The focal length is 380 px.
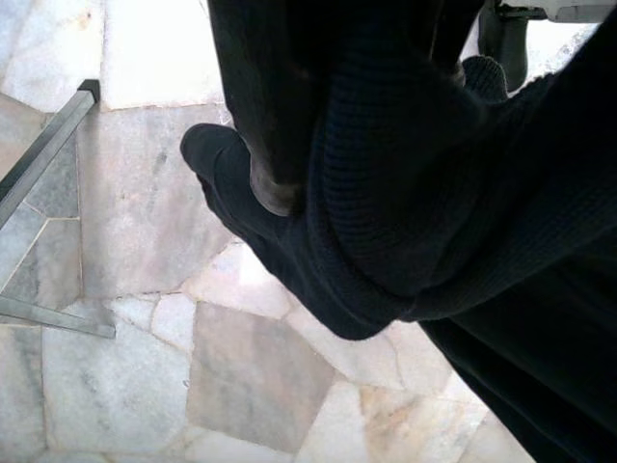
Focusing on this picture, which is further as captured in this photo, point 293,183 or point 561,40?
point 561,40

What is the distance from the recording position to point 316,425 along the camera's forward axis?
74.3 cm

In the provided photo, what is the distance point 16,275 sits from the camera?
2.160 feet

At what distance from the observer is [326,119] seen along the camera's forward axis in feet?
0.200

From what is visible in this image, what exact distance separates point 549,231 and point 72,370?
33.50 inches

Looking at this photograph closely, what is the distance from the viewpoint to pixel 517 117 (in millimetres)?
64

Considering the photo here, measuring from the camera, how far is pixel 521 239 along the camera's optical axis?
6.4 cm

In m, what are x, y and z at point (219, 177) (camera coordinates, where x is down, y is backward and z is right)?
(-0.020, -0.127, -0.030)

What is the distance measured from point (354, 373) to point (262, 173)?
2.324 feet

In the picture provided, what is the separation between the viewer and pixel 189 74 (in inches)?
22.94

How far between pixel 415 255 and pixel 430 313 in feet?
0.071

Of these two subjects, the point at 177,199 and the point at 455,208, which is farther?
the point at 177,199

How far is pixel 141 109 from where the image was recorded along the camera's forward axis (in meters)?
0.591

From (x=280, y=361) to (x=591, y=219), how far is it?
0.703 m

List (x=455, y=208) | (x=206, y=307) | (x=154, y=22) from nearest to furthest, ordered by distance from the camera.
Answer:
(x=455, y=208) < (x=154, y=22) < (x=206, y=307)

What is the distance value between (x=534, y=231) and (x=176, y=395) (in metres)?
0.794

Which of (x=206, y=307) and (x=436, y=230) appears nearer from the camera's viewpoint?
(x=436, y=230)

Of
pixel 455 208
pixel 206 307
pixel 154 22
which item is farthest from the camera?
pixel 206 307

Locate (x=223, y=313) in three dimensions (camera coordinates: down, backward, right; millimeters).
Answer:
(137, -698, -155)

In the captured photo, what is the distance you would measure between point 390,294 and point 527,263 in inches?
0.94

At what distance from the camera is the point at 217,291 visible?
0.687m

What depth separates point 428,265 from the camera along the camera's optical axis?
0.221 ft

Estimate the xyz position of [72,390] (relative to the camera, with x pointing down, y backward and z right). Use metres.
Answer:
(0.289, -0.726, -0.450)
